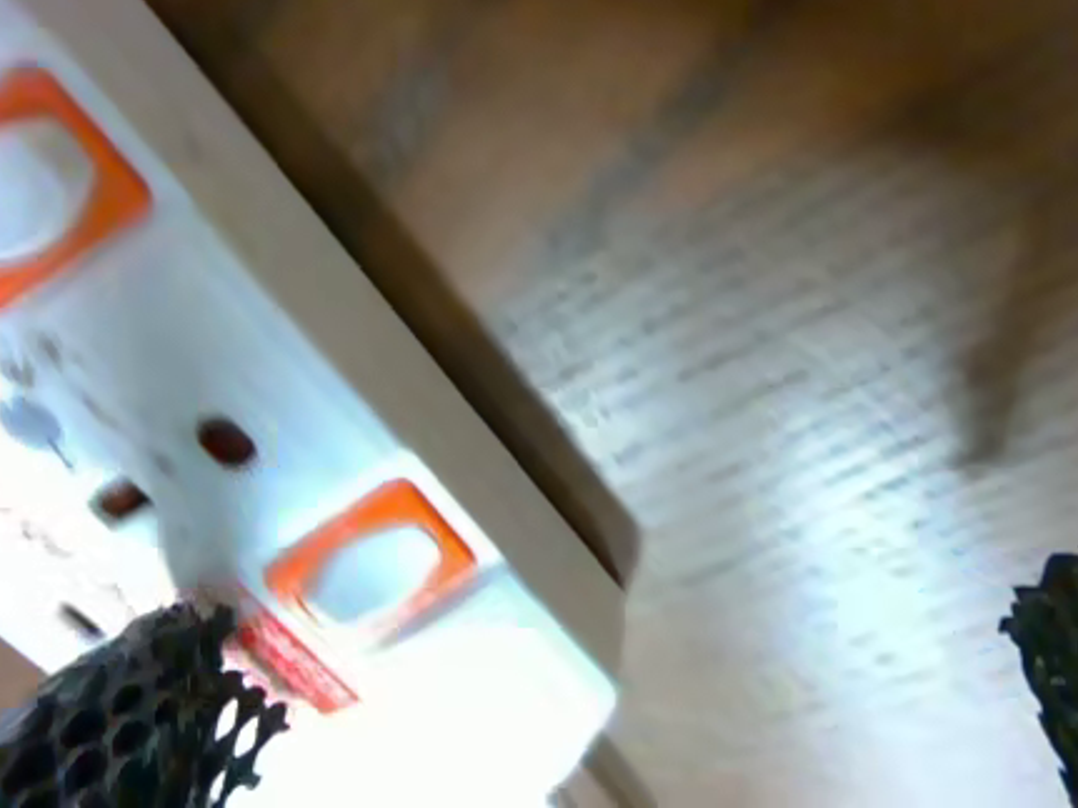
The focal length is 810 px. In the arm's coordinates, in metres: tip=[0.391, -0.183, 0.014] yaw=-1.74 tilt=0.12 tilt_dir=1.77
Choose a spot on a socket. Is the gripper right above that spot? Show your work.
Socket: pixel (173, 333)
Going straight down, the gripper lands at: (610, 515)
Offset right in the image ≈ -0.043 m
Offset up in the image ≈ 0.038 m
Image right, in the arm's axes = (cos(yaw), sin(yaw)) = (cos(-1.74), sin(-1.74)) = (-0.168, -0.986)
Image up, in the arm's axes = (-sin(yaw), cos(yaw)) = (0.986, -0.168)
Move = offset right × image right + offset up × image up = -0.043 × (-0.168, -0.986) + 0.038 × (0.986, -0.168) = (0.045, 0.036) m
Goal = tip + move = (0.391, -0.183) + (0.045, 0.036) = (0.436, -0.147) m
Distance to move = √(0.045² + 0.036²) = 0.058 m
Lined up (within 0.02 m)? 0.058 ≥ 0.02, so no
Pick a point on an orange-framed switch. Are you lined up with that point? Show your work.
Orange-framed switch: pixel (376, 564)
Going straight down, the gripper lands at: (610, 515)
Offset right in the image ≈ -0.026 m
Offset up in the image ≈ 0.009 m (measured parallel to the ground, though from here the point appears below the landing spot)
Image right, in the arm's axes = (cos(yaw), sin(yaw)) = (cos(-1.74), sin(-1.74)) = (-0.168, -0.986)
Image up, in the arm's axes = (-sin(yaw), cos(yaw)) = (0.986, -0.168)
Move = offset right × image right + offset up × image up = -0.026 × (-0.168, -0.986) + 0.009 × (0.986, -0.168) = (0.013, 0.024) m
Goal = tip + move = (0.391, -0.183) + (0.013, 0.024) = (0.404, -0.159) m
Distance to move = √(0.013² + 0.024²) = 0.027 m
Lined up (within 0.02 m)? 0.027 ≥ 0.02, so no
